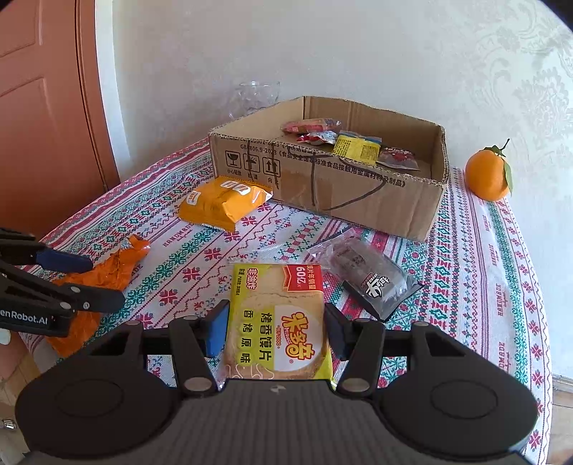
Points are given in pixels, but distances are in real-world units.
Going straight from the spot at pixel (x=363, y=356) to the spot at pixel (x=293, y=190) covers 8.4 in.
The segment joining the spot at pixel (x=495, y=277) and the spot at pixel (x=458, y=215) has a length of 4.3 in.
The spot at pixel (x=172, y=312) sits 7.1 in from the camera.
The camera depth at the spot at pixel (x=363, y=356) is 2.7 in.
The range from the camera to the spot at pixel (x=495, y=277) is 8.0 in.
